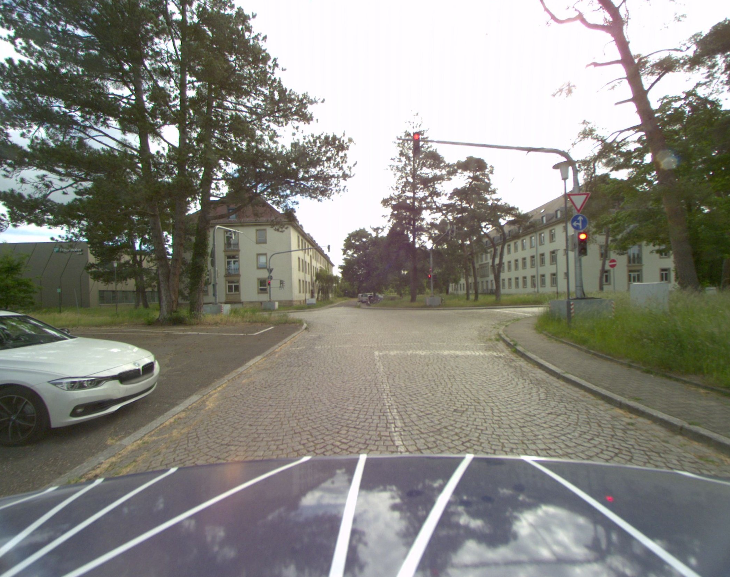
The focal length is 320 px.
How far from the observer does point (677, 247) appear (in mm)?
13783

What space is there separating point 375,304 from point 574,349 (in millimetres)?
32418

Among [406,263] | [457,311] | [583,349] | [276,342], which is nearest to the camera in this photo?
[583,349]

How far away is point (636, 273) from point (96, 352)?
58496 mm

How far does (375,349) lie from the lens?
31.5 ft

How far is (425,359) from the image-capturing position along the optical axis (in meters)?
7.93

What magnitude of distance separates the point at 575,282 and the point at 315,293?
147 ft

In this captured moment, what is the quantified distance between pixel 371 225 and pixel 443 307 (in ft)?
51.6

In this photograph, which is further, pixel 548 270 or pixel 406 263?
pixel 548 270

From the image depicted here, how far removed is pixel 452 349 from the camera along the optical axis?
937cm

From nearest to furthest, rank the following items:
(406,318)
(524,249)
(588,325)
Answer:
(588,325) < (406,318) < (524,249)

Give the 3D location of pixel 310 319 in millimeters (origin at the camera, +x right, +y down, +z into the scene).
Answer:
(-3834, 2164, 22194)

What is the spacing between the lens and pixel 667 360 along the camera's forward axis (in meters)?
5.49

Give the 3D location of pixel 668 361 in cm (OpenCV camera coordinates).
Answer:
(517, 124, 537)

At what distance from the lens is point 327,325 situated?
1745 centimetres

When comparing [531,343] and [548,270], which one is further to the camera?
[548,270]

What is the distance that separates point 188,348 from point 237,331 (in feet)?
14.4

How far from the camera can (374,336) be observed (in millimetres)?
12060

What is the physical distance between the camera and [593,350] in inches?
285

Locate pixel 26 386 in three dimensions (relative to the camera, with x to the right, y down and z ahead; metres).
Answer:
(-3.68, 1.06, 3.39)

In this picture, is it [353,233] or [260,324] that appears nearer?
[260,324]

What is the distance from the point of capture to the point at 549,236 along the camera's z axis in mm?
51099

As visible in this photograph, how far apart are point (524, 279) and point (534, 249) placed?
20.8 ft
